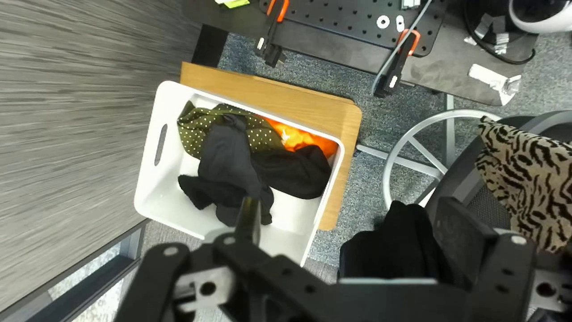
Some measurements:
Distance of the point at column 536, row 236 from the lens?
292 mm
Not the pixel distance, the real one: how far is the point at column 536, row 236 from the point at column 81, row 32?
837 mm
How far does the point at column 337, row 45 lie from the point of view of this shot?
575 mm
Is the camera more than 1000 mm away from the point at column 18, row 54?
No
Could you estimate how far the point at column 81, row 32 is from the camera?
690 mm
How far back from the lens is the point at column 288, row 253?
729 mm
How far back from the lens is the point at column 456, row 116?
1182 mm
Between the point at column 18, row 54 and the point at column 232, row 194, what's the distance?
467 mm
